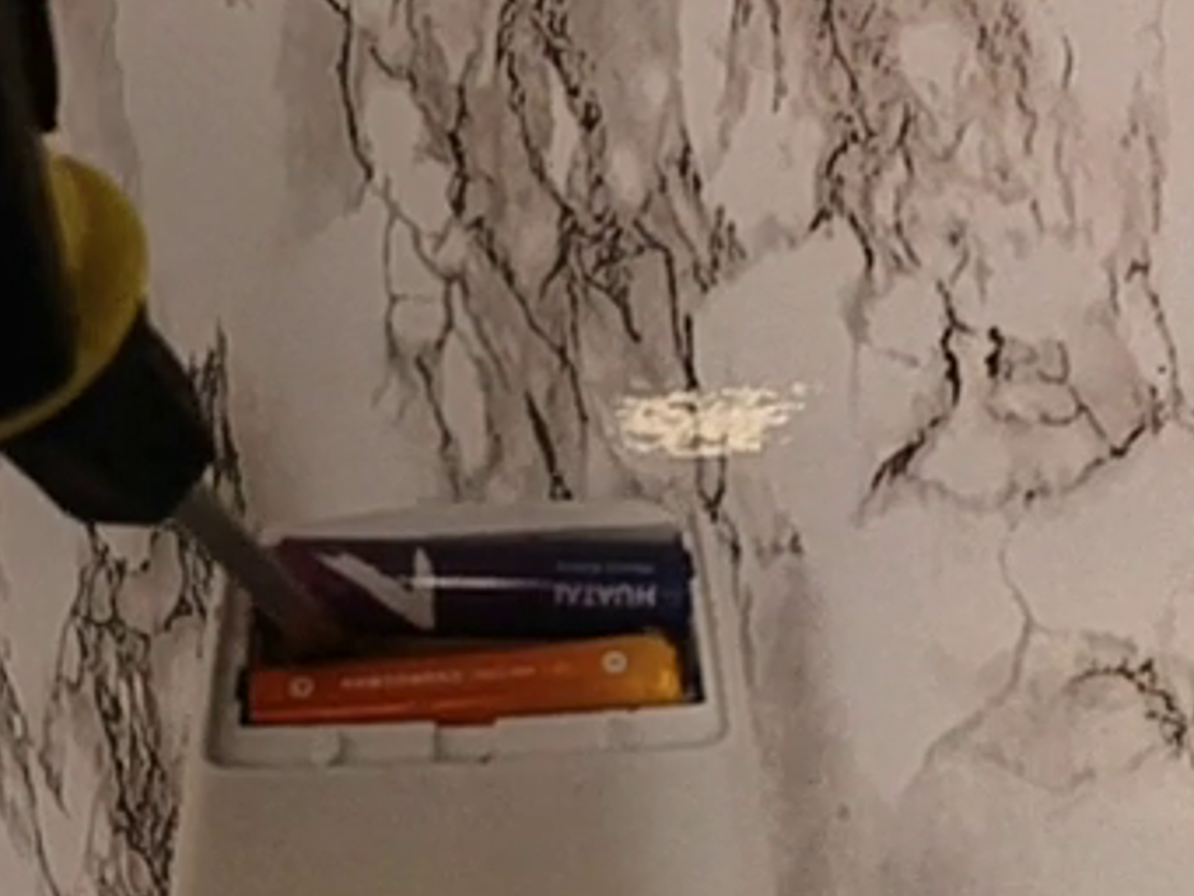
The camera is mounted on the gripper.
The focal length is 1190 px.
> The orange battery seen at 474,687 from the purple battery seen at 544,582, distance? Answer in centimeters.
1.3
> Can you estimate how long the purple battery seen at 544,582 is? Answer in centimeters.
3.8
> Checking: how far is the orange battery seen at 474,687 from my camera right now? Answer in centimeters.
10.9
